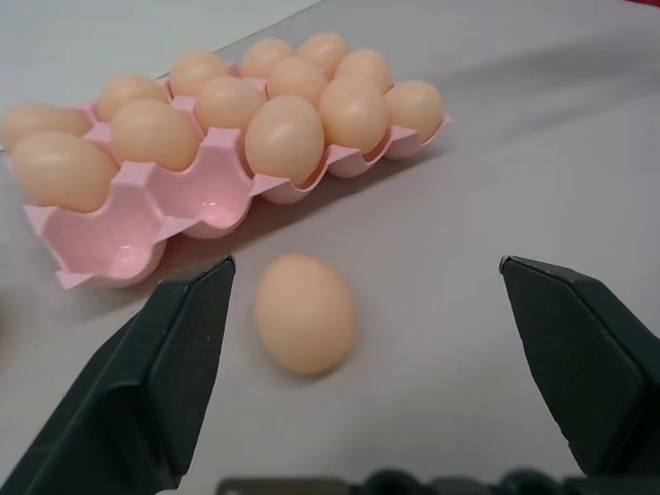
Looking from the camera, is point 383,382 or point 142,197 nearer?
point 383,382

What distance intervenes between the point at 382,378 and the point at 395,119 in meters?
0.151

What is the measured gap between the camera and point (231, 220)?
0.625 ft

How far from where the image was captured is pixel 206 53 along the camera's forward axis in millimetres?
254

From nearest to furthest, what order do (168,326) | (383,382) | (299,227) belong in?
(168,326) < (383,382) < (299,227)

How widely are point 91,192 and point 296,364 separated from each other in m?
0.124

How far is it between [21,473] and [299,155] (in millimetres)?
163

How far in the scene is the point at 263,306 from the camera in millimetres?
147

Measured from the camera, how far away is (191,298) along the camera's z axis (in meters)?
0.074

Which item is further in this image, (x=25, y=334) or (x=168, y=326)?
(x=25, y=334)

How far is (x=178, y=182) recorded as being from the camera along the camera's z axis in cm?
19.9

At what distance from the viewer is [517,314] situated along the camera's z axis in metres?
0.098

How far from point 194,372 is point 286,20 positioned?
452 millimetres

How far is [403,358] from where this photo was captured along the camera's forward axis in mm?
162

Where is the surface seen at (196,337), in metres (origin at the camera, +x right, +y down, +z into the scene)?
(-0.025, 0.016, 0.075)

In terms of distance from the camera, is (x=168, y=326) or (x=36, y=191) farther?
(x=36, y=191)

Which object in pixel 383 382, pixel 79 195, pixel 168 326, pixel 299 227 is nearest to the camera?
pixel 168 326

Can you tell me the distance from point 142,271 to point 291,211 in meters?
0.085

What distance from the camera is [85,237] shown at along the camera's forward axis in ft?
0.583

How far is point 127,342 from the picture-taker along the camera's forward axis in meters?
0.064

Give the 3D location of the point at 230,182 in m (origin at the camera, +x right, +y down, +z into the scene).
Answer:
(-0.050, -0.034, 0.205)

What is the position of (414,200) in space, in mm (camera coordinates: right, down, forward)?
(49, -28, 235)

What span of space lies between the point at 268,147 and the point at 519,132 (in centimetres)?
19.9
